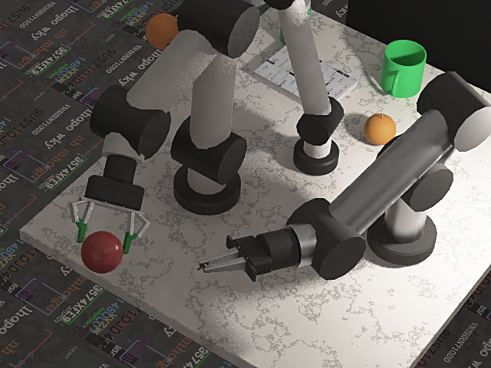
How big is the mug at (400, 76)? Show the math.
True size ≈ 12.5 cm
Opposite edges: (397, 97), (408, 41)
Size in the image = sqrt((408 - 397)^2 + (97 - 41)^2) = 57 px
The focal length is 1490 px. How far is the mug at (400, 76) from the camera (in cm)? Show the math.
Distance = focal length * true size / size in the image = 1490 * 12.5 / 57 = 326.8 cm
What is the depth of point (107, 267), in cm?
266.9
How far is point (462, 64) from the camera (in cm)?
373.2
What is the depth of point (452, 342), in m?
3.848
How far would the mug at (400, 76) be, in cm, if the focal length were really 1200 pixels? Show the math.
Distance = focal length * true size / size in the image = 1200 * 12.5 / 57 = 263.2 cm
